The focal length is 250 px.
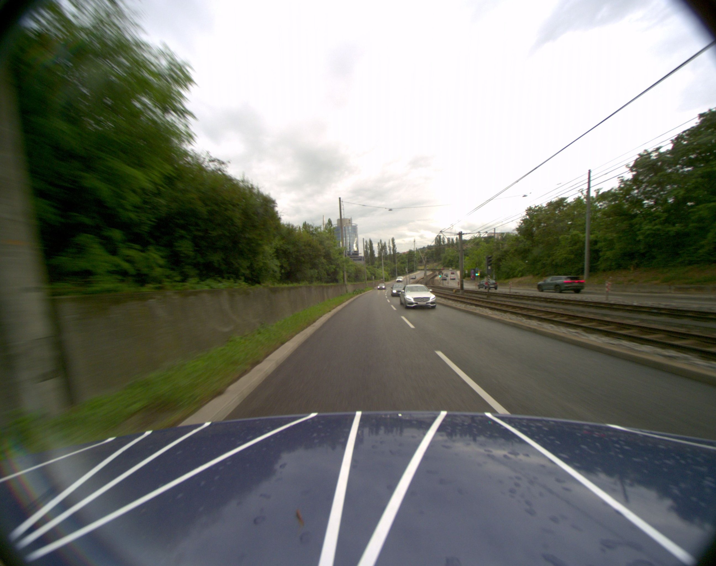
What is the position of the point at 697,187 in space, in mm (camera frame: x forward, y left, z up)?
(17799, -23931, 6964)

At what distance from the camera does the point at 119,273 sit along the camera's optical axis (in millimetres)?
5359

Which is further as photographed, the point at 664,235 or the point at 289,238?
the point at 664,235

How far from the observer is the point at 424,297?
1571cm

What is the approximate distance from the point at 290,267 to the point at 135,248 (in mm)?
10636

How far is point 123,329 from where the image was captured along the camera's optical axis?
11.3 ft

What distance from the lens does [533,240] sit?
137 feet

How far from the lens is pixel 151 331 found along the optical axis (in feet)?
12.7

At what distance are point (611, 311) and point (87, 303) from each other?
16.3 metres

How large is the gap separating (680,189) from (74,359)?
104 feet

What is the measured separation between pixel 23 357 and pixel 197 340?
99.3 inches

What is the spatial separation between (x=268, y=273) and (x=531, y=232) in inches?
1760

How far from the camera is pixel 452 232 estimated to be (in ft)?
84.6

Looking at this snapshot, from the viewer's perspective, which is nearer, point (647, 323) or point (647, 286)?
point (647, 323)

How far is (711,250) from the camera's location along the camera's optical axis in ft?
54.7

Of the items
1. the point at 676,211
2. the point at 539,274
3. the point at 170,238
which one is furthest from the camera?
the point at 539,274

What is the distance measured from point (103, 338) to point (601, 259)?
1407 inches

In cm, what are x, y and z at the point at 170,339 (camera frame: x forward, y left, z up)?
(425, 319, -90)

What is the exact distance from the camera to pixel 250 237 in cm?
887

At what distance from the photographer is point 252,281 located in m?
11.1

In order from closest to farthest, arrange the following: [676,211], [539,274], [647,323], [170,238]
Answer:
[170,238], [647,323], [676,211], [539,274]

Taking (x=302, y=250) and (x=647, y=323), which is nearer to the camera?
(x=647, y=323)

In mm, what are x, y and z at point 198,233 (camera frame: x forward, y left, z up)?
(6844, 4390, 1428)
